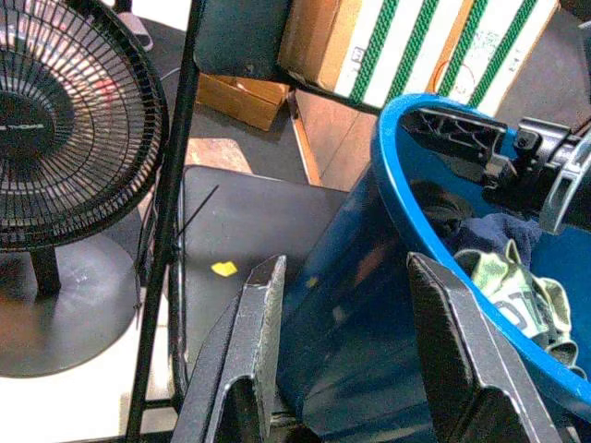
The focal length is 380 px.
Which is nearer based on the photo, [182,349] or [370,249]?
[370,249]

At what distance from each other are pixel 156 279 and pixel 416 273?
455mm

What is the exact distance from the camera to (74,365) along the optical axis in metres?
0.69

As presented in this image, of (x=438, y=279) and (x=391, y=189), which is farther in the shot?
(x=391, y=189)

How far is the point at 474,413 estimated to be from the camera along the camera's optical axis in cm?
6.8

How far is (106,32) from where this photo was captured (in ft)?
1.39

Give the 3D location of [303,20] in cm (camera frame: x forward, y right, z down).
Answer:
(38.1, 0.0, -20.7)

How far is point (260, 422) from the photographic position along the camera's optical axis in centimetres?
7.3

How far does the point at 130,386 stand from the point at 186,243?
0.41 m

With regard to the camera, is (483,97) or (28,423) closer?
(483,97)

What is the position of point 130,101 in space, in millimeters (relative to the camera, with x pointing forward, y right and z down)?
(470, -221, -154)

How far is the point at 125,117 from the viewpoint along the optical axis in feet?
1.57

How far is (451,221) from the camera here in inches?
14.14

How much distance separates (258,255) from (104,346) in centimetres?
42.7

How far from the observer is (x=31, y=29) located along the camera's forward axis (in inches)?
15.08

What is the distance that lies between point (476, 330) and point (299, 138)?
138.4 centimetres

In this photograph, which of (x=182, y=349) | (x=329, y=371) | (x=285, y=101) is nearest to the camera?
(x=329, y=371)

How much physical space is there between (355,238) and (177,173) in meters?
0.27

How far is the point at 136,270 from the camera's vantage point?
0.83m

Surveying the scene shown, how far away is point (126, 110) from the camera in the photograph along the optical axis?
47.4cm

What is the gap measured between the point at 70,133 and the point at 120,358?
1.586 ft

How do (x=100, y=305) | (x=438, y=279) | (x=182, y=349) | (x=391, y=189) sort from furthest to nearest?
(x=100, y=305), (x=182, y=349), (x=391, y=189), (x=438, y=279)

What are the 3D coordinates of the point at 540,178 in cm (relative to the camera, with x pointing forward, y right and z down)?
(25.9, 16.6, -3.0)
